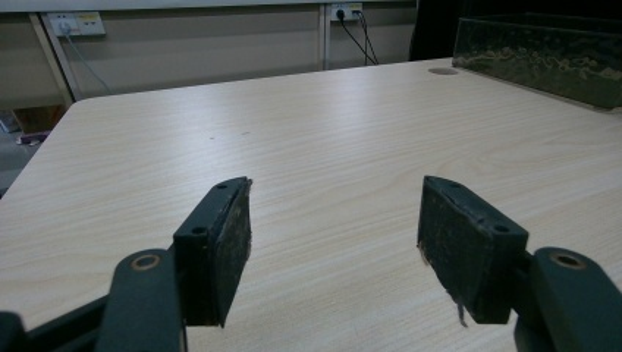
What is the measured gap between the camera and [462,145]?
31.0 cm

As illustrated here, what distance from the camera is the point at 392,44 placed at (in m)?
1.713

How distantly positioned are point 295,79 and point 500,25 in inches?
12.54

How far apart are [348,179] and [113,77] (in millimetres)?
1438

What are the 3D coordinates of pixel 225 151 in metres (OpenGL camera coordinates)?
(-0.080, 0.023, -0.298)

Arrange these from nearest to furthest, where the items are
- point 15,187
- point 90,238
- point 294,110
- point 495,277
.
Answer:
point 495,277, point 90,238, point 15,187, point 294,110

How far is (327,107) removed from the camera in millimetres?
399

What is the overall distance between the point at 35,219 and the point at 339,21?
1.593m

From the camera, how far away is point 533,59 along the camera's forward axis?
44.1 centimetres

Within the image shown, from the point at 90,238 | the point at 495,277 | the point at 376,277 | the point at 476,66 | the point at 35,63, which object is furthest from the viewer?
the point at 35,63

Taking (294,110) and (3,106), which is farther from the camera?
(3,106)

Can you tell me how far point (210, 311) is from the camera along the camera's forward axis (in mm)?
73

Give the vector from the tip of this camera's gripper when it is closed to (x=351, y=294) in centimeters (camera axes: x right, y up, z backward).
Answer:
(1.1, -5.4, -5.1)

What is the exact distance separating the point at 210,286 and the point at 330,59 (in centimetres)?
169.5

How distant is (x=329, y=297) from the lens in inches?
6.42

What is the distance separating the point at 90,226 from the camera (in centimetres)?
21.1

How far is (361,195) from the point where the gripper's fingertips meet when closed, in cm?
12.9

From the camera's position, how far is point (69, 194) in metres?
0.242

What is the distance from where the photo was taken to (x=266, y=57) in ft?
4.938

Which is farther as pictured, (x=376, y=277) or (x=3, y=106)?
(x=3, y=106)

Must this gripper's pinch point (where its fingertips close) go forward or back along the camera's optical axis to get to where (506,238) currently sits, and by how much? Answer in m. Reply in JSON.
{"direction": "back", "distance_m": 0.046}

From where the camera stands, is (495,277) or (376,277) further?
(376,277)

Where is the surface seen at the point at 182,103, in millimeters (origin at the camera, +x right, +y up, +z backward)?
(-167, 95, -412)

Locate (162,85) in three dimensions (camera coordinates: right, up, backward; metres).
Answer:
(-0.663, 0.403, -1.410)

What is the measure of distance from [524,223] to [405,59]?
175.7 centimetres

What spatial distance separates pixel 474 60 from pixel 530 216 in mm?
401

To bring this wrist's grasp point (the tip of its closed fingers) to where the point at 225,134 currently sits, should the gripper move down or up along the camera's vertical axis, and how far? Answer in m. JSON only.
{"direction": "up", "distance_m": 0.051}
